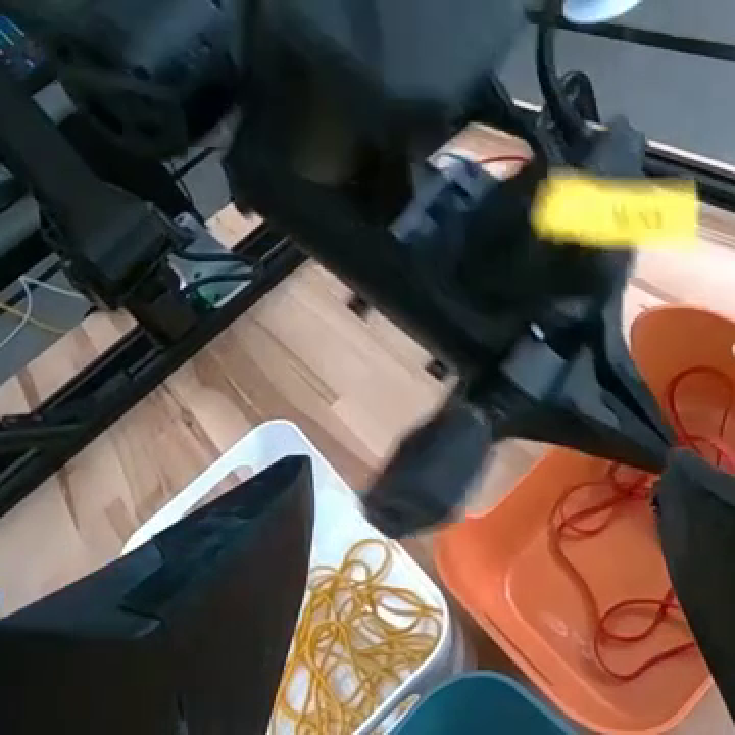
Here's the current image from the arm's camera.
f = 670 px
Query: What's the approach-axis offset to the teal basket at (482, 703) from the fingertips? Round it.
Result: The forward offset of the teal basket at (482, 703) from the gripper's fingertips along the gripper's axis is 5 in.
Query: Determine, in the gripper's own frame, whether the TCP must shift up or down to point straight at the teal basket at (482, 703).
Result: In the tool frame, pointing straight at the teal basket at (482, 703) requires the gripper to move down.
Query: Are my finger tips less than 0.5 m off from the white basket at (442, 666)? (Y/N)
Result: Y
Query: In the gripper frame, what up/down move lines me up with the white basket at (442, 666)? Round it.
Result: The TCP, moving up or down in the gripper's frame to center on the white basket at (442, 666), needs to go 7 in down.
